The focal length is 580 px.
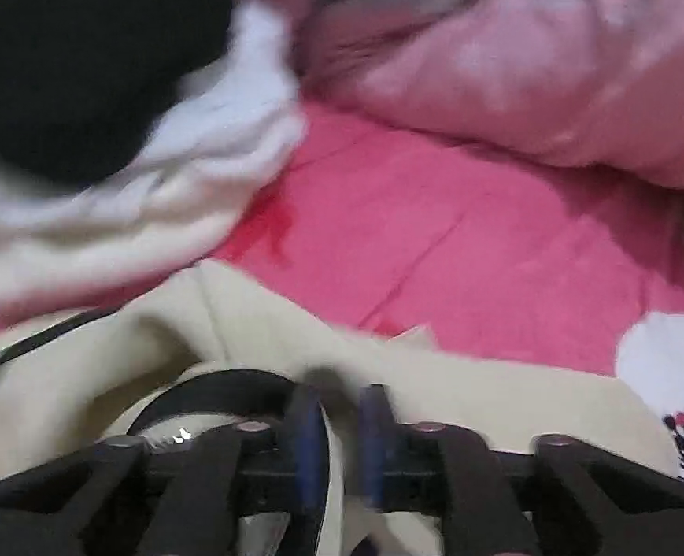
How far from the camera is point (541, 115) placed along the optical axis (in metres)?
0.405

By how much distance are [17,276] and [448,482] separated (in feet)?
1.054

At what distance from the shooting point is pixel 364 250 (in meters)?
0.393

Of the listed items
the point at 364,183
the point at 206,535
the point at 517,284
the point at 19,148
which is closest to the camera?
the point at 206,535

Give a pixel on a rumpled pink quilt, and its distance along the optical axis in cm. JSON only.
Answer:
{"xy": [622, 20], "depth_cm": 32.1}

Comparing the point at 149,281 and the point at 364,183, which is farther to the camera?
the point at 364,183

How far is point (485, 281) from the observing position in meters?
0.362

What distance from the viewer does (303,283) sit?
1.225 ft

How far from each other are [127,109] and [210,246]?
0.104 metres

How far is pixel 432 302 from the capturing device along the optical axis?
0.356 meters

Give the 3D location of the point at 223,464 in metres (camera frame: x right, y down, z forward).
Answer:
(-0.017, 0.027, 0.080)

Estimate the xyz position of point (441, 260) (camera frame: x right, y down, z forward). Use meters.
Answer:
(0.066, -0.011, 0.379)

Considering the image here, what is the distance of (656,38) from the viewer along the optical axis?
0.301 meters

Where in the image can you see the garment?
[220, 390]

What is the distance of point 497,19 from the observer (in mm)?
397

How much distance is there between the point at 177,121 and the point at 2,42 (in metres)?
0.139

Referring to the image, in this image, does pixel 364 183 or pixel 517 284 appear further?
pixel 364 183

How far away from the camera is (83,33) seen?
32.6cm

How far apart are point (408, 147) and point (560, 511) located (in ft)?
1.384
